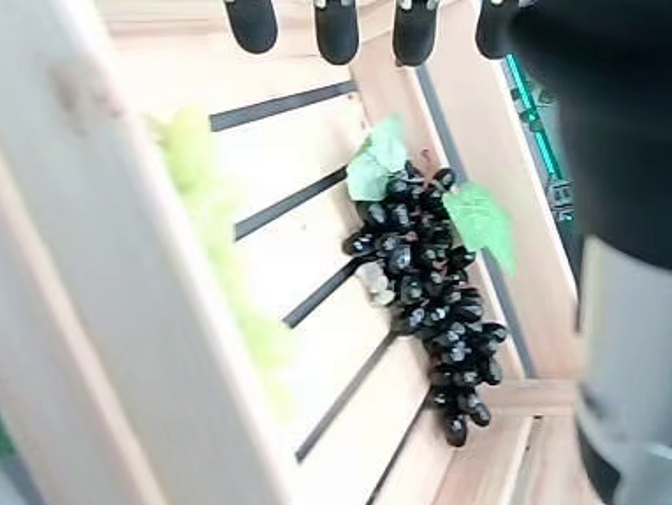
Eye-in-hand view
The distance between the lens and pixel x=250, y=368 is 0.16 meters.
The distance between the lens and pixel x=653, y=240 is 0.06 meters.
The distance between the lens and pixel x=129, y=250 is 0.15 meters.
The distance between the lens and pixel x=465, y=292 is 0.44 meters.
